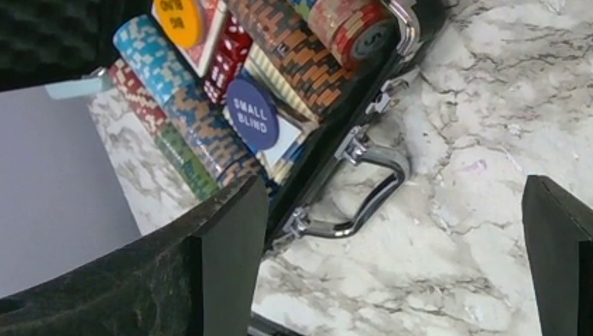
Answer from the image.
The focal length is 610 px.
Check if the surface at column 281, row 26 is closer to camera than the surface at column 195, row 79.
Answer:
yes
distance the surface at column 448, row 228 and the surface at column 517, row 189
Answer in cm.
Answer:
about 6.5 centimeters
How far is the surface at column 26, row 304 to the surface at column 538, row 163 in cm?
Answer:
about 24.8 centimeters
